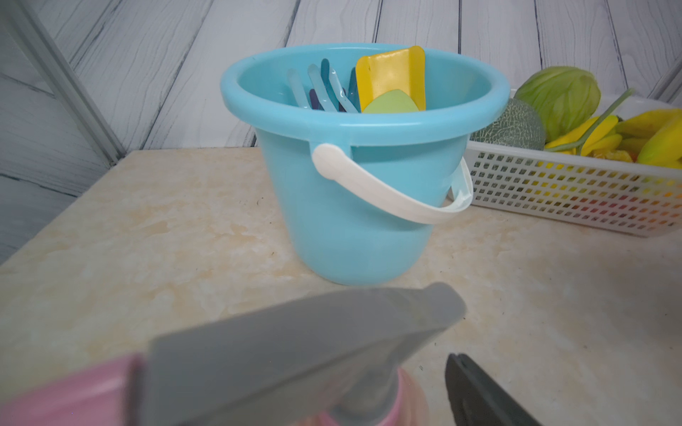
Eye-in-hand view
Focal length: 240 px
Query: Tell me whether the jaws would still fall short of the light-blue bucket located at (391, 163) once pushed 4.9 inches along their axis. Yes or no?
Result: no
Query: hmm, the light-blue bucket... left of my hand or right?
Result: Right!
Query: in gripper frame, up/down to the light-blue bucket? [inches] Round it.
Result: Looks like 2 inches up.
